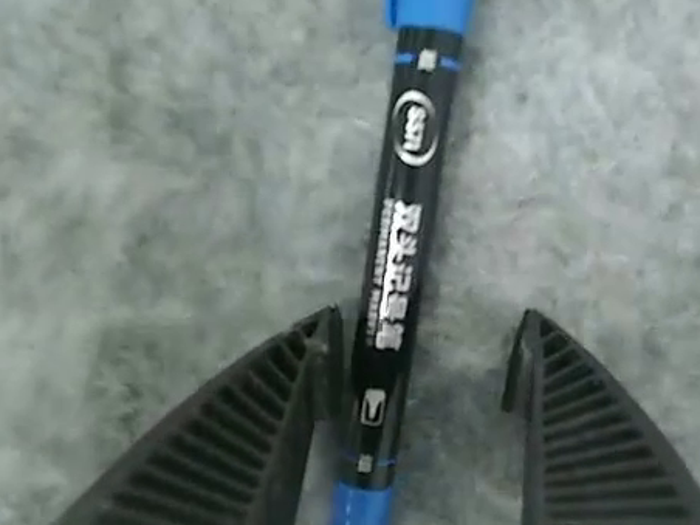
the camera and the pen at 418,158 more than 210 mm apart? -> no
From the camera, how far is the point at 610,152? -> 118 mm
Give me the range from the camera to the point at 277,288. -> 129 mm
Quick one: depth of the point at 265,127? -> 125 mm
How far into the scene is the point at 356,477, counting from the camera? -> 124 mm
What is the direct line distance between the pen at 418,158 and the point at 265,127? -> 30 mm
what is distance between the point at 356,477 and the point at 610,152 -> 72 mm
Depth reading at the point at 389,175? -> 115 mm
